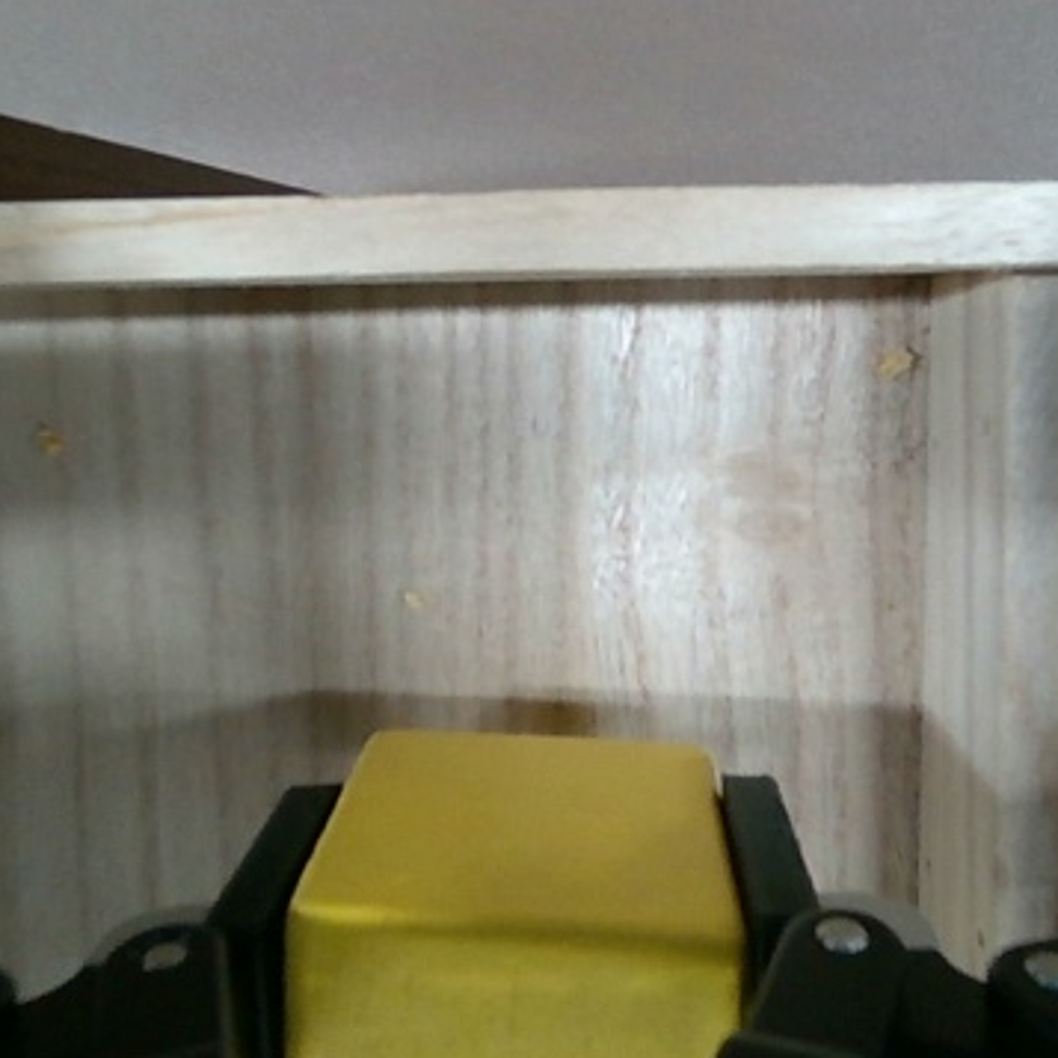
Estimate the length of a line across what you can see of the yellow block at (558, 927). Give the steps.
Real span ≈ 4.8 cm
Endpoints: (285, 927), (748, 927)
Apparent span = 748 − 285 = 463 px
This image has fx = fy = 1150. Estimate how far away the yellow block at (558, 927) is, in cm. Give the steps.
Depth = focal length × real span ÷ apparent span = 1150 × 4.8 ÷ 463 = 11.9 cm
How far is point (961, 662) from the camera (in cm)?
17.0
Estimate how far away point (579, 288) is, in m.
0.18
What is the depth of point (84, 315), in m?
0.18
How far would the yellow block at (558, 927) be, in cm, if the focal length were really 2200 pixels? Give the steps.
Depth = focal length × real span ÷ apparent span = 2200 × 4.8 ÷ 463 = 22.8 cm
